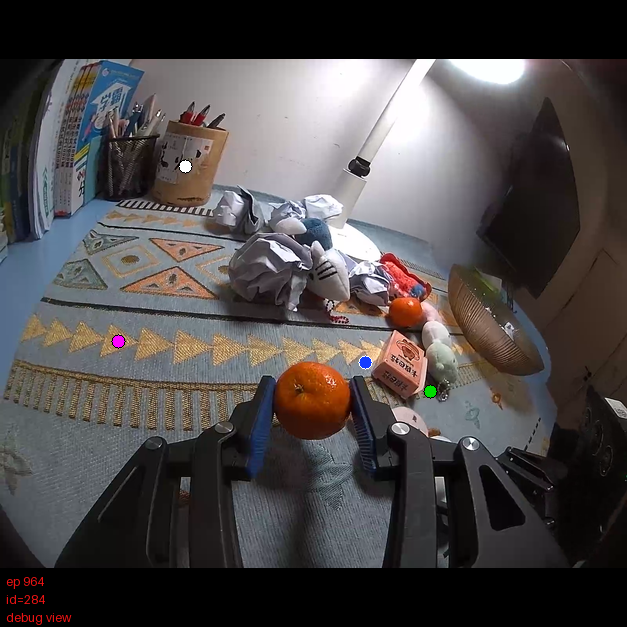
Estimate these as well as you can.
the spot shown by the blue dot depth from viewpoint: 21 cm.
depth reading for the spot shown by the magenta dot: 12 cm.
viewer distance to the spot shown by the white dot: 24 cm.
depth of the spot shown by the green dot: 22 cm.
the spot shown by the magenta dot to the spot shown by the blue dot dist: 20 cm.
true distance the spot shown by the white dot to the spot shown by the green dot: 40 cm.
